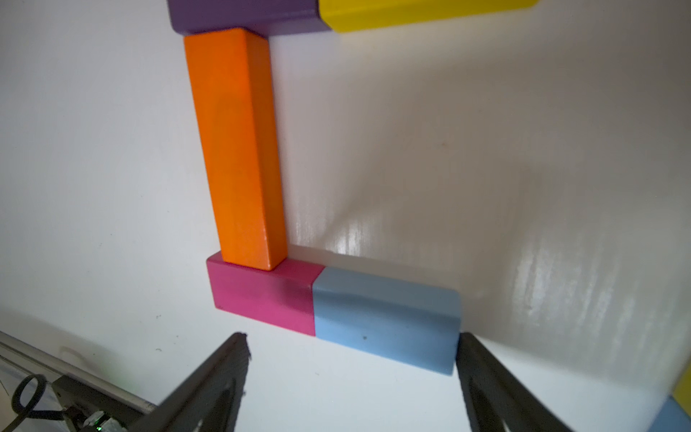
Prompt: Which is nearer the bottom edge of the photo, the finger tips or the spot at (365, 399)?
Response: the spot at (365, 399)

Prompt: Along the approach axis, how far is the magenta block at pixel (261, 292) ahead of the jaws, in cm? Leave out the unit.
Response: 2.5

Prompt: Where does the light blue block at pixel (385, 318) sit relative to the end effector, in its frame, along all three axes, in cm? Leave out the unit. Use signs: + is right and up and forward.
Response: 1.5, 0.9, 0.7

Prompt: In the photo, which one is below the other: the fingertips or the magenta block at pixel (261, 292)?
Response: the fingertips

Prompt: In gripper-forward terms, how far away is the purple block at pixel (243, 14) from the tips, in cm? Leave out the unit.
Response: 3.8

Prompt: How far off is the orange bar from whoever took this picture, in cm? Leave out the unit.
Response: 9.8

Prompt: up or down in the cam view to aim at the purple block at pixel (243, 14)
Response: up

